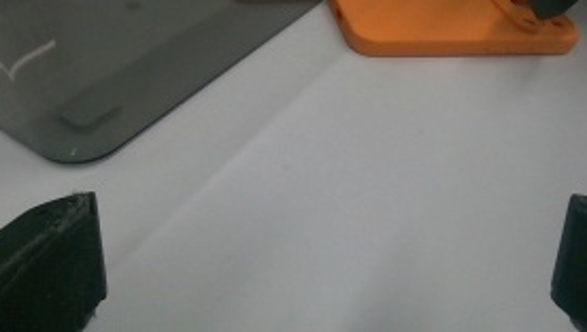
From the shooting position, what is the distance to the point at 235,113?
22.5 centimetres

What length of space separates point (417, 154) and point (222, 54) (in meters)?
0.109

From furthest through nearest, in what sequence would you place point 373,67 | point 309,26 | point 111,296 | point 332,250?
point 309,26, point 373,67, point 332,250, point 111,296

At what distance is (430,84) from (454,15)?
0.208 feet

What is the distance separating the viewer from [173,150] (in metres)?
0.204

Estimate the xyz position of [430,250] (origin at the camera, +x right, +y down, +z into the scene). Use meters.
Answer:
(0.055, 0.034, 0.184)

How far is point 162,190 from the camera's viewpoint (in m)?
0.189

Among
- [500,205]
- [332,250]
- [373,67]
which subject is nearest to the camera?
[332,250]

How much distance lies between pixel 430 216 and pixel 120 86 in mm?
138

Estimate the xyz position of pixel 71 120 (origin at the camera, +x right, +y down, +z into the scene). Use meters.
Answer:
(-0.085, -0.017, 0.175)

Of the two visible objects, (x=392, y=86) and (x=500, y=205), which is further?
(x=392, y=86)

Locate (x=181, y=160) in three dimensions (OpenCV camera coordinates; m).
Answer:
(-0.049, -0.002, 0.201)

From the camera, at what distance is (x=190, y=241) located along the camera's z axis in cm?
17.3

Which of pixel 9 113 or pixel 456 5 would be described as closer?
pixel 9 113

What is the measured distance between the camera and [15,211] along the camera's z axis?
0.173 meters

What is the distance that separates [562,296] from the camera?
0.274 feet

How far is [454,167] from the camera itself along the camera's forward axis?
21.7 cm

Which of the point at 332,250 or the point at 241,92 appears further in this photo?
the point at 241,92

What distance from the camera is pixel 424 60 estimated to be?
27.6 cm

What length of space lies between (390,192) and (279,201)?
4.9cm

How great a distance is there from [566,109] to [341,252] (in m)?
0.169

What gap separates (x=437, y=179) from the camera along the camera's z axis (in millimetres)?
210

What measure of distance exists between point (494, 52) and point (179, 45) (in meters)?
0.192
